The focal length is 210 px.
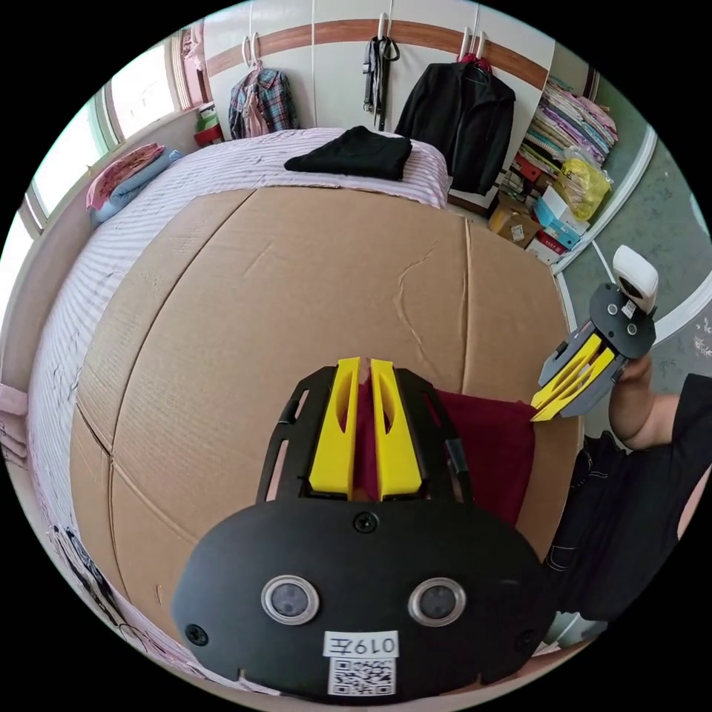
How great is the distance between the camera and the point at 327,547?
0.136 feet

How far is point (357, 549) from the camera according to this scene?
0.041m
